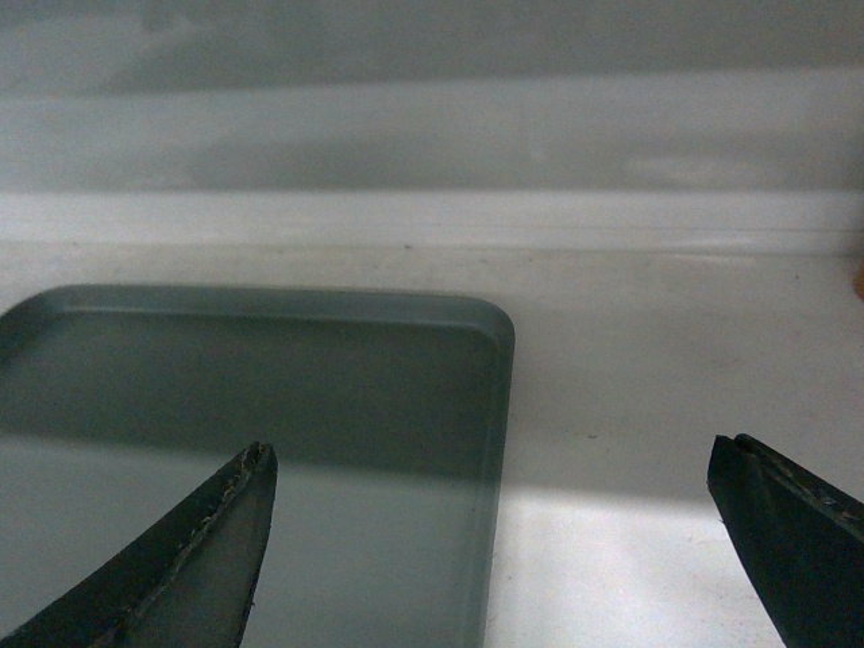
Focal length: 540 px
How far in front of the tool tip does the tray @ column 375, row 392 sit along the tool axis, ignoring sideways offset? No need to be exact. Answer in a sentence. The remaining forward travel before the fingers are even with the tray @ column 375, row 392 is 17 centimeters.
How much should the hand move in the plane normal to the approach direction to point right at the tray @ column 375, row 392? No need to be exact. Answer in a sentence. It's 5 centimeters left and 11 centimeters down in the gripper's frame.
